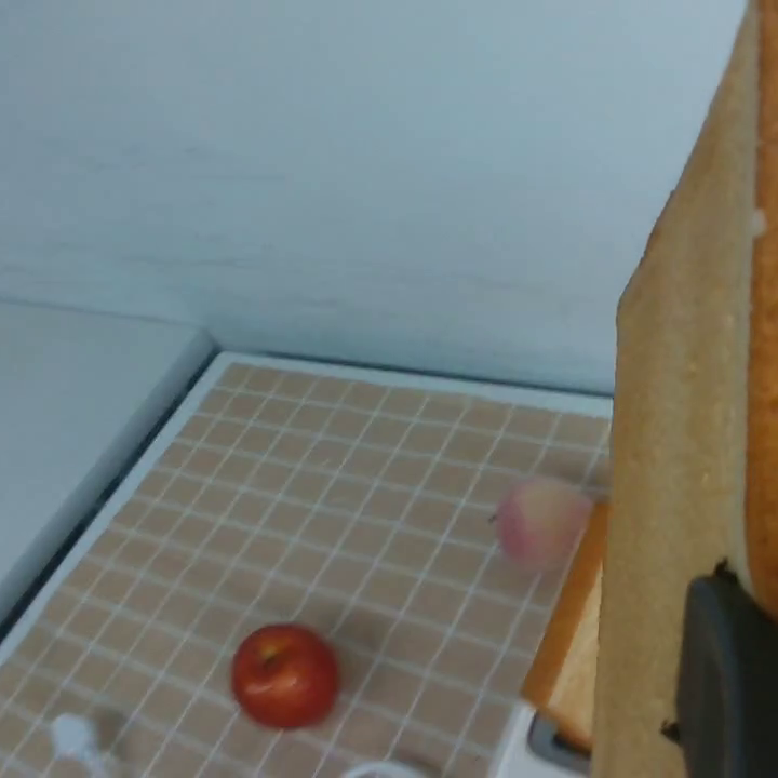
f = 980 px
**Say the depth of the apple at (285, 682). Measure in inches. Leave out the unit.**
27.4

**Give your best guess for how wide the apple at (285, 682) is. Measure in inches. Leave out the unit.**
3.0

